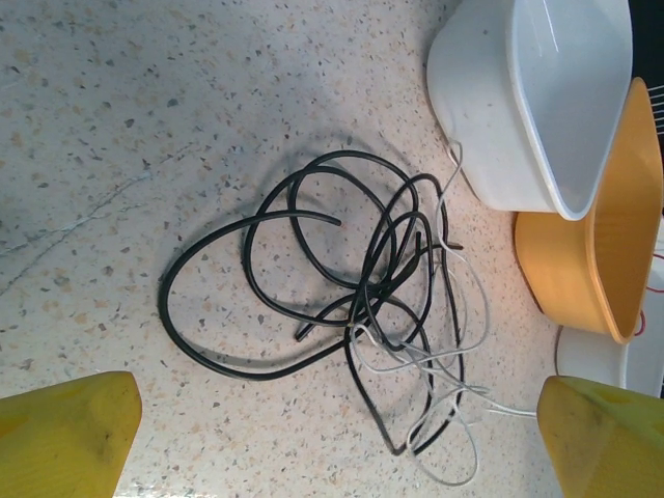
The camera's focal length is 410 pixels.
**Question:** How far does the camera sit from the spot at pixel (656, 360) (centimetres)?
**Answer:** Maybe 48.3 centimetres.

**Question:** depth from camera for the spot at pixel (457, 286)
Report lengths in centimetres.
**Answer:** Looks like 29.1 centimetres.

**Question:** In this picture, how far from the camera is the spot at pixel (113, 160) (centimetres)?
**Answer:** Estimated at 14.1 centimetres.

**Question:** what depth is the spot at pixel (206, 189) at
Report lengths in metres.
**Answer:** 0.164 metres from the camera.

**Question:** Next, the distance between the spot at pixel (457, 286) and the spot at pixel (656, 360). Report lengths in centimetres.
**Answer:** I'd say 37.3 centimetres.

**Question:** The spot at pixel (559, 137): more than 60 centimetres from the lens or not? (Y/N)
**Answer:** N

